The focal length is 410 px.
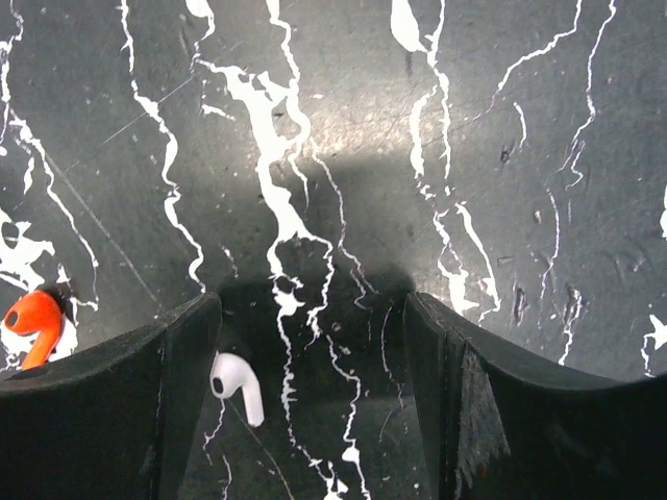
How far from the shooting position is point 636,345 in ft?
0.538

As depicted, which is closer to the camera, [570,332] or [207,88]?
[207,88]

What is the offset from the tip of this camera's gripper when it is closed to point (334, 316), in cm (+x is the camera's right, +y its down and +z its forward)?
(0.8, 0.7, 0.7)

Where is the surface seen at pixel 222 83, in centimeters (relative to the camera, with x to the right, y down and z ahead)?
(-3.8, -5.9, 14.0)

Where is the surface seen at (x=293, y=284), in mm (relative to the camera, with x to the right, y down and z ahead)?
(-15, 12, 153)

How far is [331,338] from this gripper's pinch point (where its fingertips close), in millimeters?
19

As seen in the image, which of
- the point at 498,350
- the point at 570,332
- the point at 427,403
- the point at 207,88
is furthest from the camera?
the point at 570,332

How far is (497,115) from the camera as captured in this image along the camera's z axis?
0.480 ft

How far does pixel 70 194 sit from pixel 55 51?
0.156 feet

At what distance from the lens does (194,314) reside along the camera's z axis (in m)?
0.119

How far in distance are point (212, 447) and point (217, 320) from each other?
0.058 meters

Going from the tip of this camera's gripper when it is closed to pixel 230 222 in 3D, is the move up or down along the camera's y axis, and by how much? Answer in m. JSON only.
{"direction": "up", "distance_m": 0.028}

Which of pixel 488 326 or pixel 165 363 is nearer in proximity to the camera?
pixel 165 363

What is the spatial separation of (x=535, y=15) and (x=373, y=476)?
0.186 meters

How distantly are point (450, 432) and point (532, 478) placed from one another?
0.109ft

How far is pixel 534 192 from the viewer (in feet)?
0.497

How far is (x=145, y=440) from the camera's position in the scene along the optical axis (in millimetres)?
87

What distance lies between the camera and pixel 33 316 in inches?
5.45

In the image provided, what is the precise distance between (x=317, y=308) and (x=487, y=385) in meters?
0.086

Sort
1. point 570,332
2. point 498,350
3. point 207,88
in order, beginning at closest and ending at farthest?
1. point 498,350
2. point 207,88
3. point 570,332

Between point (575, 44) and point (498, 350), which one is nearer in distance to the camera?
point (498, 350)

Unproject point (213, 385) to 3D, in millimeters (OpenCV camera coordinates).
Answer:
(-47, 51, 158)

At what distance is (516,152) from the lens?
14.9 cm

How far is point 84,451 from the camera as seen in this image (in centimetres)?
6.5

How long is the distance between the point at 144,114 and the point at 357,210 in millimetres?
82

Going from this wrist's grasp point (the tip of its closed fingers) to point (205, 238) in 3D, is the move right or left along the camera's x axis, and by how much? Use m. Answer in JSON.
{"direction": "left", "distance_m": 0.039}

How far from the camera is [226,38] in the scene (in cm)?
13.8
